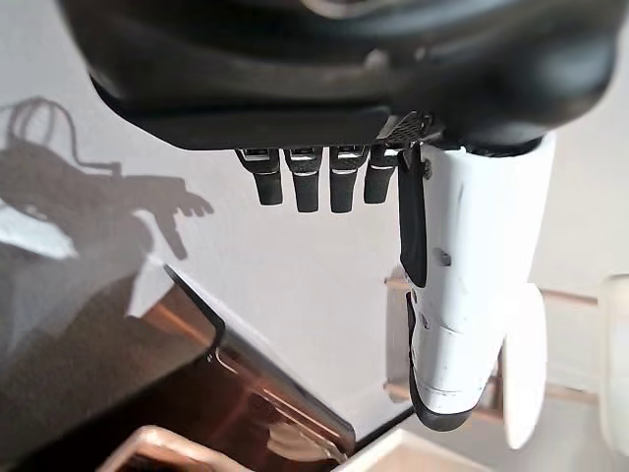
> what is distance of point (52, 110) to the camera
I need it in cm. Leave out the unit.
47.3
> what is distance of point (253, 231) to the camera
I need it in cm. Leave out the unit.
69.6
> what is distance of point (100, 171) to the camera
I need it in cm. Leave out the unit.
51.3
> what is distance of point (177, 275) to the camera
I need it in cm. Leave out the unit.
59.0
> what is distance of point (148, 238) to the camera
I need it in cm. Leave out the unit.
55.8
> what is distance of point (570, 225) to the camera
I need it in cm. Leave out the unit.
124.2
